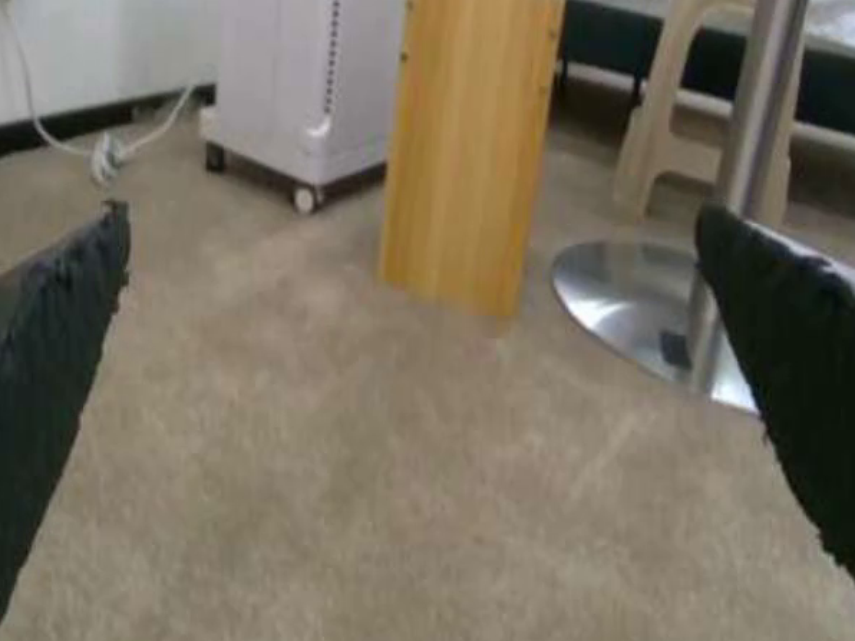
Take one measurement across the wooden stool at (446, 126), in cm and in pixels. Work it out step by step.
Actual size ≈ 23.3 cm
Edges: (393, 119), (544, 140)
Apparent size = √((544 - 393)² + (140 - 119)²) = 152 px
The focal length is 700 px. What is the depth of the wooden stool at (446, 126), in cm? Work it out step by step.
Depth = focal length × actual size / apparent size = 700 × 23.3 / 152 = 107.3 cm
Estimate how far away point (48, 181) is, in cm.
136.9
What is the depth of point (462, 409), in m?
0.937
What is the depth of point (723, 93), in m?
1.786
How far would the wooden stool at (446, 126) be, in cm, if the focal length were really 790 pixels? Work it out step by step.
Depth = focal length × actual size / apparent size = 790 × 23.3 / 152 = 121.1 cm
